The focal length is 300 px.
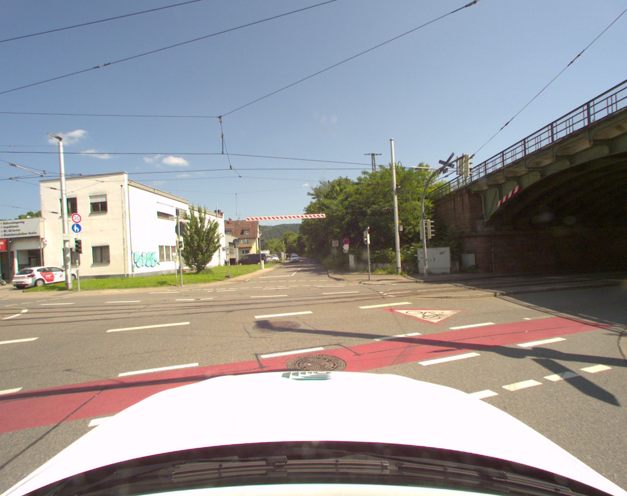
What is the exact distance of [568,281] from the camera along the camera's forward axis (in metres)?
12.7

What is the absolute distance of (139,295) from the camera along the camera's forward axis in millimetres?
14929

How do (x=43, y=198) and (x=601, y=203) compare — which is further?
(x=43, y=198)

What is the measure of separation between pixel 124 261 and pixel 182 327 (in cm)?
2210

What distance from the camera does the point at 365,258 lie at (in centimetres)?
2413

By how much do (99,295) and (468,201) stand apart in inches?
927

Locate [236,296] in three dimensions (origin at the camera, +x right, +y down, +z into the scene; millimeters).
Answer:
(-3182, 1986, 12275)

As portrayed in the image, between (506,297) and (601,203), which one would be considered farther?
(601,203)

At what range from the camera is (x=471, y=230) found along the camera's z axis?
830 inches

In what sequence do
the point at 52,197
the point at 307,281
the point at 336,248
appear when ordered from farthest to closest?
the point at 336,248, the point at 52,197, the point at 307,281

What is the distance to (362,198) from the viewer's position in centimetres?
2797

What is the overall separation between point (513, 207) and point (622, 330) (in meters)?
16.5

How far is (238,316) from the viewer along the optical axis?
7689 mm

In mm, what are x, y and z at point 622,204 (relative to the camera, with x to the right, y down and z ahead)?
(21962, -3024, 22598)

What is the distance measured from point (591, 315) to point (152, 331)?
389 inches

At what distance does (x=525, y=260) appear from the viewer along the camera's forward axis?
69.1 feet

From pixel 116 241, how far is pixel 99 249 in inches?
82.2

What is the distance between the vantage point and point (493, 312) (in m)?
7.52

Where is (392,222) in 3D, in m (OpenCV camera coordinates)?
(6.57, -2.09, 25.91)

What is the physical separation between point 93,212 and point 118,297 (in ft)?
49.6

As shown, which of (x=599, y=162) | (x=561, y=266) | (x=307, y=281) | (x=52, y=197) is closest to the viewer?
(x=599, y=162)

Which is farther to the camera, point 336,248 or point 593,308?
point 336,248

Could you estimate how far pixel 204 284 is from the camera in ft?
65.4
